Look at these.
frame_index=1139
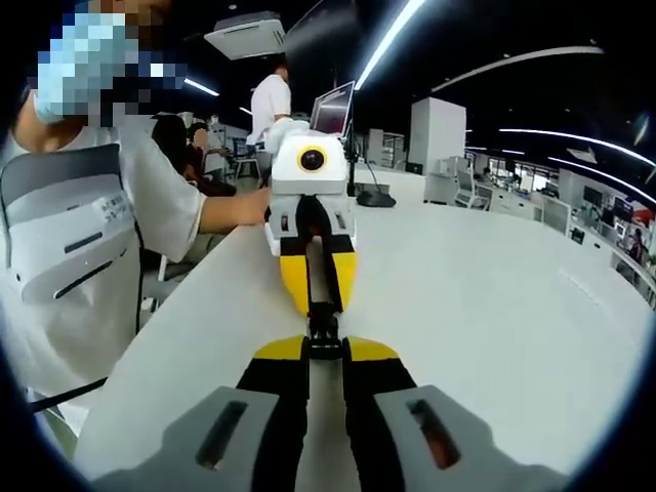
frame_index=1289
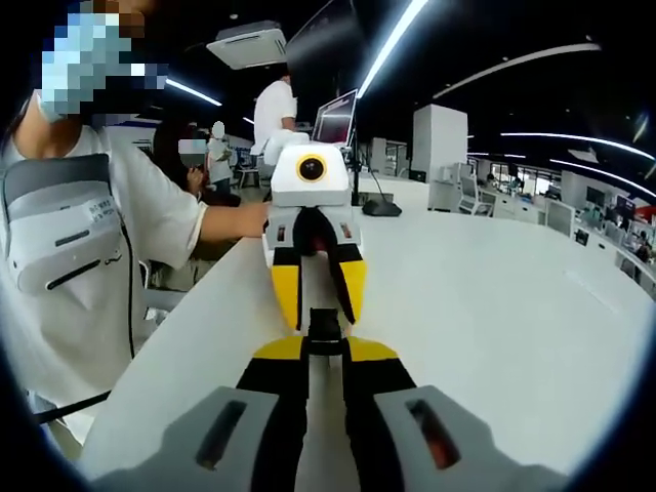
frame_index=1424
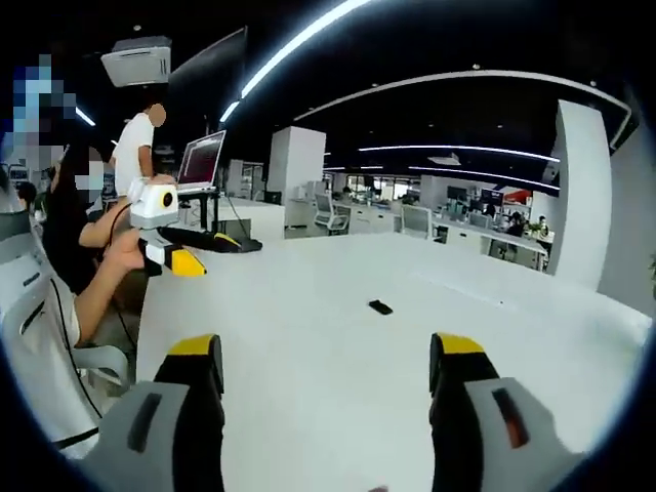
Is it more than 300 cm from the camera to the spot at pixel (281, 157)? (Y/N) Y.
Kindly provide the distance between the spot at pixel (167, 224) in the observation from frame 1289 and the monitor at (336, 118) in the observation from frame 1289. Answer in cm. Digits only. 77.4
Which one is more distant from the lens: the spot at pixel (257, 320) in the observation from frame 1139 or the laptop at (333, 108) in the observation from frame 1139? laptop at (333, 108) in the observation from frame 1139
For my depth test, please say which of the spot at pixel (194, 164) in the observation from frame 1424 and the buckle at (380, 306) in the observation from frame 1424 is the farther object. spot at pixel (194, 164) in the observation from frame 1424
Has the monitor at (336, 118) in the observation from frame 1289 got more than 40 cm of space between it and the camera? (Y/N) Y.
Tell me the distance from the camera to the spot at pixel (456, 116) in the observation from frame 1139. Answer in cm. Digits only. 387.0
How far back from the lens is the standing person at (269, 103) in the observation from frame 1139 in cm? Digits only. 90.3
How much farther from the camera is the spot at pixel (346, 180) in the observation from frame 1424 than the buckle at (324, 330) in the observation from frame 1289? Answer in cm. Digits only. 536.9
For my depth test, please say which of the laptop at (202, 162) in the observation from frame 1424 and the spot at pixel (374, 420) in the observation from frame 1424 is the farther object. laptop at (202, 162) in the observation from frame 1424
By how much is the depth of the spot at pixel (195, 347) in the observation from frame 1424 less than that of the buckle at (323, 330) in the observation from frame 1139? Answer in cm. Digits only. 5.3
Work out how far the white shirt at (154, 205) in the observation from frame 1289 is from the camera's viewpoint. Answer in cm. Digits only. 26.5
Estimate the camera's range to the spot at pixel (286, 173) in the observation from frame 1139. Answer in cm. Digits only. 20.3
